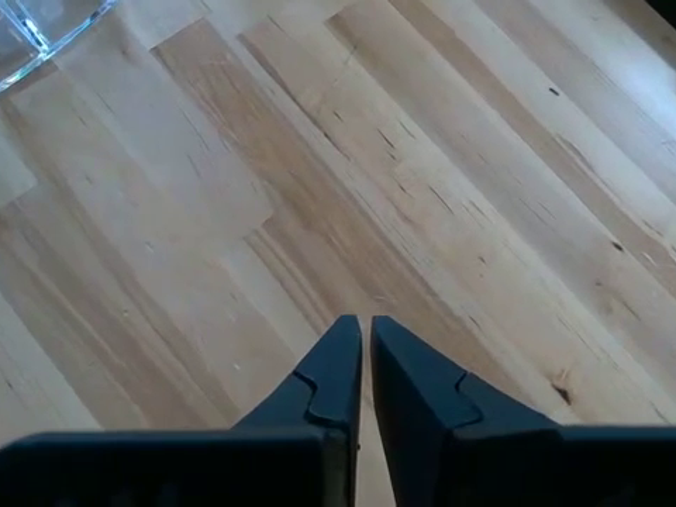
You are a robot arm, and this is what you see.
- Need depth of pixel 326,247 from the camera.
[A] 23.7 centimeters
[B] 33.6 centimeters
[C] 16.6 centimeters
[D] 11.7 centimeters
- A
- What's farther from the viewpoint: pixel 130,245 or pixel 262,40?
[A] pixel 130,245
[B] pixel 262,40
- B
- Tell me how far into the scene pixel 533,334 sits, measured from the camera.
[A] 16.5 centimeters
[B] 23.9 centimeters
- B
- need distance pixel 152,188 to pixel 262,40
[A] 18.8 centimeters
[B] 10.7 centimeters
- B
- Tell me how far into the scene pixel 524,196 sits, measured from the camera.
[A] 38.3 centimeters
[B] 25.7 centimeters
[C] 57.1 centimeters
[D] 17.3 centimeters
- B
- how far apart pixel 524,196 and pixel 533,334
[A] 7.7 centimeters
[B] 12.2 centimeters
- A
